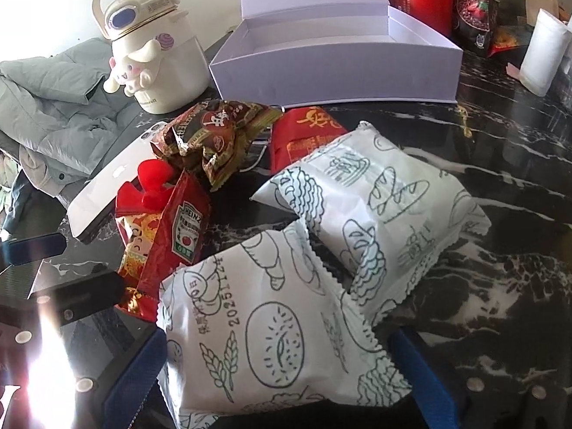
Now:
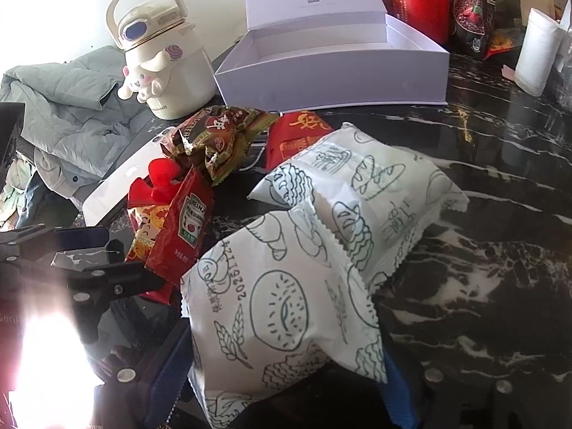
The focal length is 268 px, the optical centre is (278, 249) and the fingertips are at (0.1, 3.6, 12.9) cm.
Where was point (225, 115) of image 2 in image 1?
[224, 111]
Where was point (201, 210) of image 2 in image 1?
[196, 219]
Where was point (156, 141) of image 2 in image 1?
[145, 137]
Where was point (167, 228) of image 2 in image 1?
[159, 244]
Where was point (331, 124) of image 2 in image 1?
[340, 121]
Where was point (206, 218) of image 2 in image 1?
[202, 228]
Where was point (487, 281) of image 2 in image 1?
[506, 297]
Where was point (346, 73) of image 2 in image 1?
[353, 67]
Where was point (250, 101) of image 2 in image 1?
[248, 95]
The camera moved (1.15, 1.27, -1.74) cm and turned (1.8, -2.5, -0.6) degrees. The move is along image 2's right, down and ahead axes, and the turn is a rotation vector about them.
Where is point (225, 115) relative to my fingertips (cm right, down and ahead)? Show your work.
In image 1: (224, 111)
Lens distortion: significant, but it mostly cancels in the depth
Corrected for the turn = (224, 111) rotated by (-1.8, 2.5, 0.6) degrees = (238, 122)
Disparity in x = 238 - 225 = 13 px
Pixels from centre = 238 - 278 = -40 px
Depth = (focal length * move right - pixels from centre * move ahead) / disparity = (268 * 1.15 - (-40) * (-1.74)) / 13 = (308.2 - 69.6) / 13 = 238.6 / 13 = 18.4 cm
Right of the camera ≈ -4.0 cm
Down from the camera ≈ -10.3 cm
Offset = (right, down, depth) - fingertips = (-4.0, -10.3, 18.4) - (0.1, 3.6, 12.9) = (-4.1, -13.9, 5.5) cm
If I closed now, would that point be between the fingertips? no
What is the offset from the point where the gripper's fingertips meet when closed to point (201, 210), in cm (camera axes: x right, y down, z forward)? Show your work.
In image 1: (196, 219)
Lens distortion: small
Corrected for the turn = (196, 219) rotated by (-1.8, 2.5, 0.6) degrees = (209, 227)
Disparity in y = 227 - 210 = 17 px
Pixels from centre = 227 - 249 = -22 px
Depth = (focal length * move down - pixels from centre * move ahead) / disparity = (268 * 1.27 - (-22) * (-1.74)) / 17 = (340.36 - 38.28) / 17 = 302.08 / 17 = 17.8 cm
Right of the camera ≈ -5.4 cm
Down from the camera ≈ -2.7 cm
Offset = (right, down, depth) - fingertips = (-5.4, -2.7, 17.8) - (0.1, 3.6, 12.9) = (-5.5, -6.3, 4.9) cm
If I closed now, would that point be between the fingertips? no
